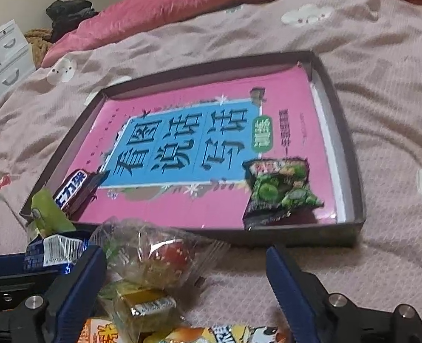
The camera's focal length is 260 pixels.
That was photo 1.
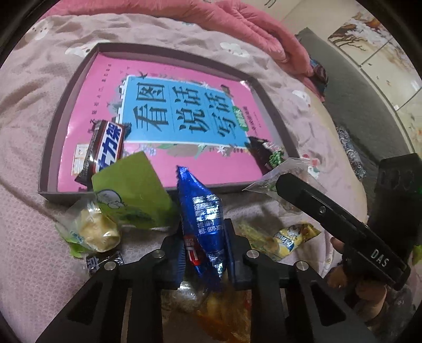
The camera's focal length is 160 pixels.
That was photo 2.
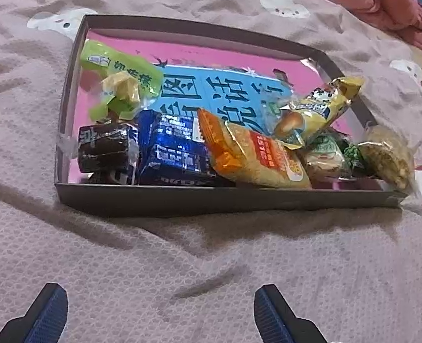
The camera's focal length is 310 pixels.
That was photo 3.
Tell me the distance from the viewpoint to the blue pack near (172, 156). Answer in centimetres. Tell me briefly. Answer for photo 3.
Around 19.5 cm.
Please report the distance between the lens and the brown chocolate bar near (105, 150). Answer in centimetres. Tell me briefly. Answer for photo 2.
Around 10.2 cm.
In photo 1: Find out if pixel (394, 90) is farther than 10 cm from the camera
yes
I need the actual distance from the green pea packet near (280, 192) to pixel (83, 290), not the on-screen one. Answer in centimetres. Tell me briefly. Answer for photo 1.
~12.5 cm
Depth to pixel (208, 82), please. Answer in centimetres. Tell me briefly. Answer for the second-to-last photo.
Somewhere near 24.1 cm.
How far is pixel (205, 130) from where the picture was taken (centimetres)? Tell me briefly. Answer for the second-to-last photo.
19.0 cm.
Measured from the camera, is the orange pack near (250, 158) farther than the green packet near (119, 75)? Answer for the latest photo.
no
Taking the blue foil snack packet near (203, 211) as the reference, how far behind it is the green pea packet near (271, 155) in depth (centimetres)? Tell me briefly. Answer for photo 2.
Looks like 10.4 cm.
